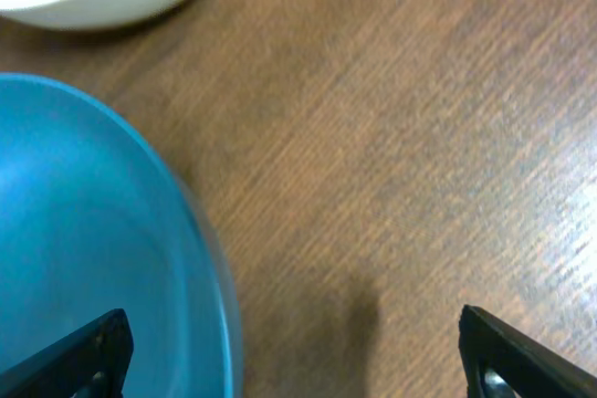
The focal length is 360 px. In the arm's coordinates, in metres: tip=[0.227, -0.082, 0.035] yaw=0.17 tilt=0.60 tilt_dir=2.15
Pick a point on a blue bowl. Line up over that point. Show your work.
Blue bowl: pixel (76, 238)
Going straight down, the gripper lands at: (317, 300)
Offset right in the image ≈ -0.115 m
Offset up in the image ≈ 0.023 m
Image right, in the arm's axes = (cos(yaw), sin(yaw)) = (cos(0.17), sin(0.17)) = (0.986, 0.169)
Image up, in the arm's axes = (-sin(yaw), cos(yaw)) = (-0.169, 0.986)
Move = offset right × image right + offset up × image up = -0.115 × (0.986, 0.169) + 0.023 × (-0.169, 0.986) = (-0.117, 0.003) m
Target = tip + move = (0.227, -0.082) + (-0.117, 0.003) = (0.110, -0.079) m
Length of the move = √((-0.117)² + 0.003²) = 0.117 m
Lined up to begin with (within 0.02 m)? 0.117 ≥ 0.02, so no
